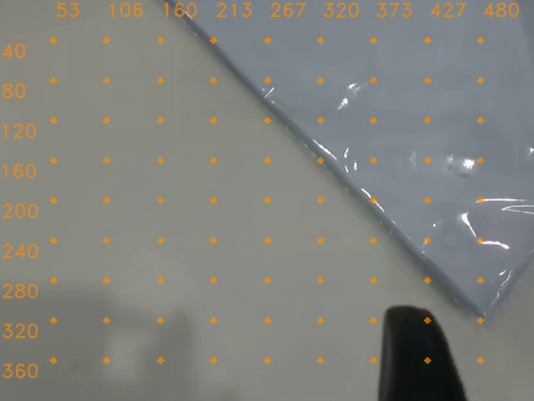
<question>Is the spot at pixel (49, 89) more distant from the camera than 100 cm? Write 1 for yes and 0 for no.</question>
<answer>0</answer>
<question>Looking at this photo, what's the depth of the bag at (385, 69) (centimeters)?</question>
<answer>~48.2 cm</answer>
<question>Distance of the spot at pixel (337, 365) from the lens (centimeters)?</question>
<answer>~44.8 cm</answer>
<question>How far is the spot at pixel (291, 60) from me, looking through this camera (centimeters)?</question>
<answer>~46.7 cm</answer>
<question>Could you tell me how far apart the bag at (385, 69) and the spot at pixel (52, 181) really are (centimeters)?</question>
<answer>~21.8 cm</answer>
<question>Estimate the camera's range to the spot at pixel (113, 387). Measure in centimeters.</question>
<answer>~41.4 cm</answer>
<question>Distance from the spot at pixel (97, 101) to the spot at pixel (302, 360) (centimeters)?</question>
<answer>~19.1 cm</answer>
